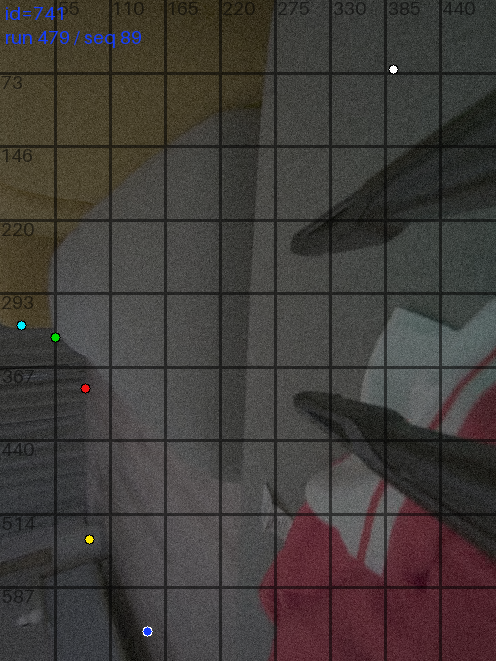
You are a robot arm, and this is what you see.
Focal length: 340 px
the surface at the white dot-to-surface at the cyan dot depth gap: 2.26 m
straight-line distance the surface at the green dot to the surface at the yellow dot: 1.75 m
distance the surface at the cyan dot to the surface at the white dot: 2.80 m
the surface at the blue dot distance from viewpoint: 1.93 m
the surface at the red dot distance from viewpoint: 3.36 m
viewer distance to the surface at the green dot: 3.22 m
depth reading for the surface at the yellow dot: 2.82 m
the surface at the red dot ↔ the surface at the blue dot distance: 2.08 m
